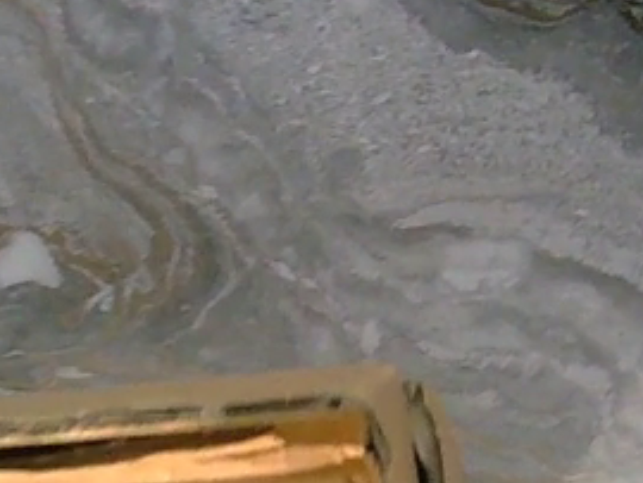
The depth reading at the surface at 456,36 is 28 centimetres.
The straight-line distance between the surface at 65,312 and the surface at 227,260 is 5 centimetres.
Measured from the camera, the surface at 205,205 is 28 centimetres away.
